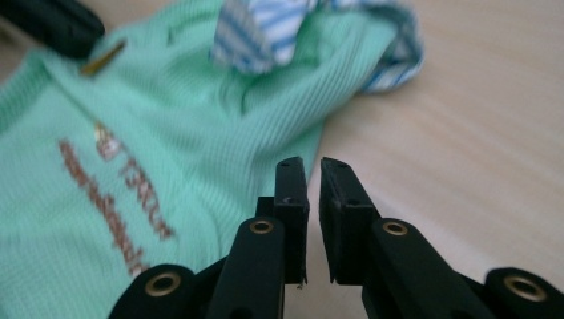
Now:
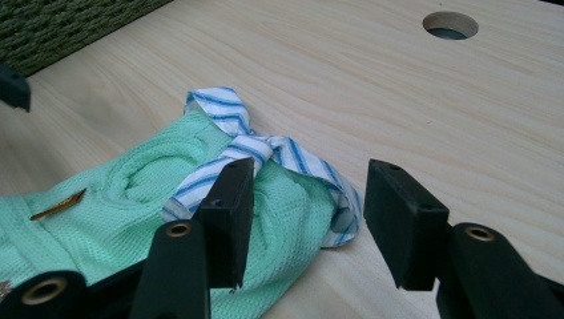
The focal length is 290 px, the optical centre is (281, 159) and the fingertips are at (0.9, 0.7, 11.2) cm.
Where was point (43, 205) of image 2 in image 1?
[87, 59]
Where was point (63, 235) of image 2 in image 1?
[111, 83]
